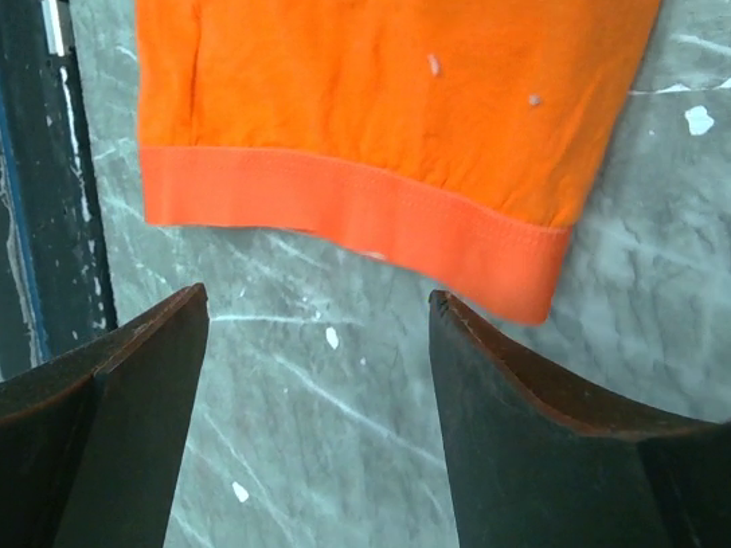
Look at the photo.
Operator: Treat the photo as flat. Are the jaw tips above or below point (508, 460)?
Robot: Above
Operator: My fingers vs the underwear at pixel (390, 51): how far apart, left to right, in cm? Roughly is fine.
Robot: Right 2 centimetres
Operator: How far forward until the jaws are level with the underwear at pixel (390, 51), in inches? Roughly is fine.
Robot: 3 inches
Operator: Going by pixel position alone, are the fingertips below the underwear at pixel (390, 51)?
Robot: Yes
